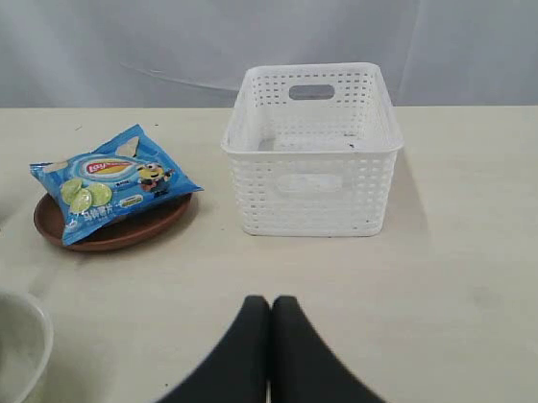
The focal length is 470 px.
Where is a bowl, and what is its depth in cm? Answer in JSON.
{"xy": [1, 331], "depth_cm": 32.2}
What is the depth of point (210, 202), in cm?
48.5
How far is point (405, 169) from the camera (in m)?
0.515
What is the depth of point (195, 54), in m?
1.025
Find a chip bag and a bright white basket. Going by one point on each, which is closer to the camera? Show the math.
Chip bag: pixel (101, 186), depth ≈ 42.6 cm
Bright white basket: pixel (312, 141), depth ≈ 57.9 cm
Compare the depths: 42.6 < 57.9
Closer: chip bag
